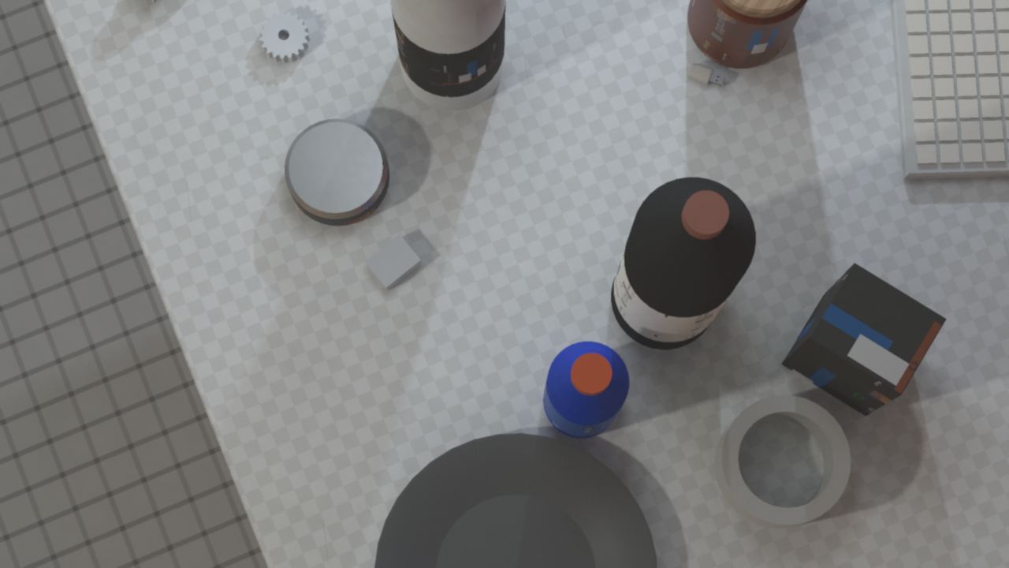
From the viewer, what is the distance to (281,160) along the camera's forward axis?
1.56 meters

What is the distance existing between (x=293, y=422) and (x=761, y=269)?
40.6 centimetres

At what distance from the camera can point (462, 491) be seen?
1.50m

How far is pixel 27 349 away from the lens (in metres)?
2.44

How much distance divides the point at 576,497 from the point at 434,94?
0.35m

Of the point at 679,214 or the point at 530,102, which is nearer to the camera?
the point at 679,214

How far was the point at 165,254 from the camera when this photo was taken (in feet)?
5.06

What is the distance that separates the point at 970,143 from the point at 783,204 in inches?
6.48

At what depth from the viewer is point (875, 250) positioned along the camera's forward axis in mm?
1548

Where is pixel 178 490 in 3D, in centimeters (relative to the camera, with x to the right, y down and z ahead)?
(-42.2, 26.7, 240.4)

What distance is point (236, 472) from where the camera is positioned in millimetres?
1510

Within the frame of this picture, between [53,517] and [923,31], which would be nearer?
[923,31]

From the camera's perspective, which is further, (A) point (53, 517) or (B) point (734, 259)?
(A) point (53, 517)

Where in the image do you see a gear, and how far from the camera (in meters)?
[282,28], 1.566 meters

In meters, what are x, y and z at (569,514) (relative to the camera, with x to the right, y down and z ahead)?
(0.053, 0.186, 1.501)

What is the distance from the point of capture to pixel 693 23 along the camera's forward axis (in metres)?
1.55

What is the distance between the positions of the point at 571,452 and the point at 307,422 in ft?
0.71

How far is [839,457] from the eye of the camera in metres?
1.47
